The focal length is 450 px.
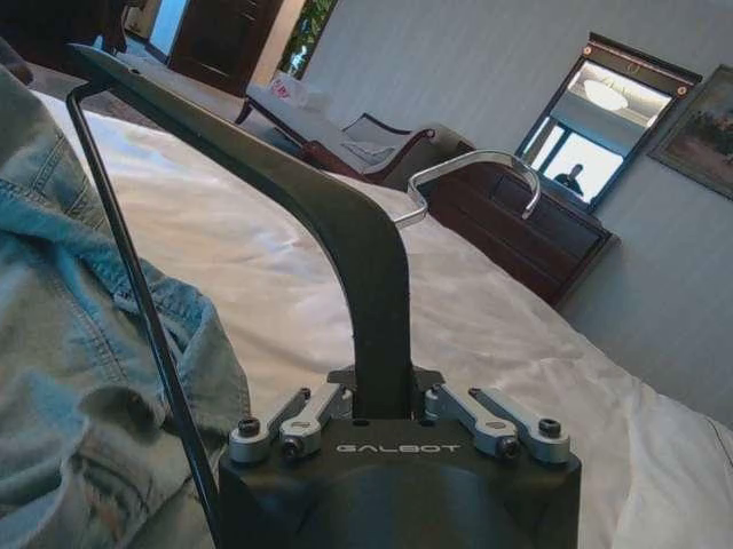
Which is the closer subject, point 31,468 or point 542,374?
point 31,468

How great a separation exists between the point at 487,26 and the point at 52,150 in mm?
3725

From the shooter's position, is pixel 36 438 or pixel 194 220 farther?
pixel 194 220

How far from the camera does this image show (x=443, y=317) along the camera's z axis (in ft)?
2.920

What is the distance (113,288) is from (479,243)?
281.4 cm

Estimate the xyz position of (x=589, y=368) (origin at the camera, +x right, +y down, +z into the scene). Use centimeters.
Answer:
(58.8, 23.8, 114.8)

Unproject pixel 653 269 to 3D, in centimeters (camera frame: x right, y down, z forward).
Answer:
(190.6, -4.7, 289.7)

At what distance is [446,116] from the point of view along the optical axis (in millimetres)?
3670

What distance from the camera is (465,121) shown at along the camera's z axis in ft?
11.733

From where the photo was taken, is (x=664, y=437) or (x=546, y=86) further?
(x=546, y=86)

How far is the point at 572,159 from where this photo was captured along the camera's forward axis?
122.98 inches

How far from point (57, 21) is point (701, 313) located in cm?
447.3

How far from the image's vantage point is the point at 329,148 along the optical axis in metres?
3.406

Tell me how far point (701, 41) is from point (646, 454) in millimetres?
3066

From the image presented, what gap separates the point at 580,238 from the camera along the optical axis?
270.2 cm

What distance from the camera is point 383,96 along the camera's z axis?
13.114 feet

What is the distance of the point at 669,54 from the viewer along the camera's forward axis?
2809 millimetres

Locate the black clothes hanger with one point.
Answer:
(286,183)
